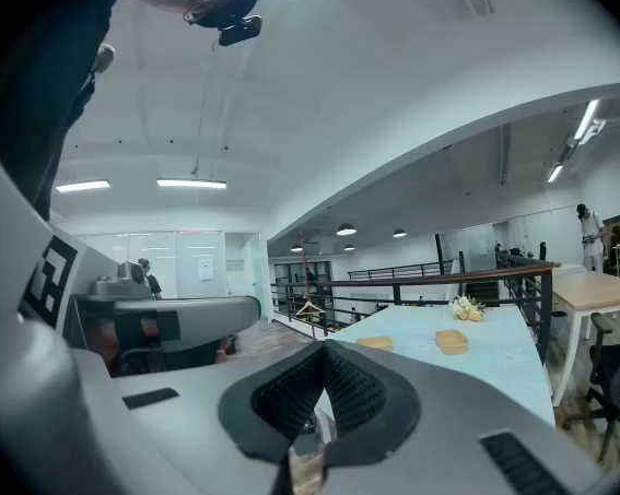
What's the distance from my viewpoint to the spot at pixel (246, 121) (cm)? Answer in JSON. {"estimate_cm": 247}
Relative to the camera, is the spot at pixel (280, 228) nearer than the spot at pixel (276, 131)? Answer in JSON. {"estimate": false}
Along the viewing direction, how far away is the spot at pixel (190, 196) (cm)? Answer in JSON. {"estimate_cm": 345}
Range to the spot at pixel (264, 143) (cm)? Answer in JSON. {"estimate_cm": 306}
Measure the spot at pixel (289, 213) to the spot at pixel (249, 339), straight line. Measure in cm. Answer in JSON. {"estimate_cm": 257}
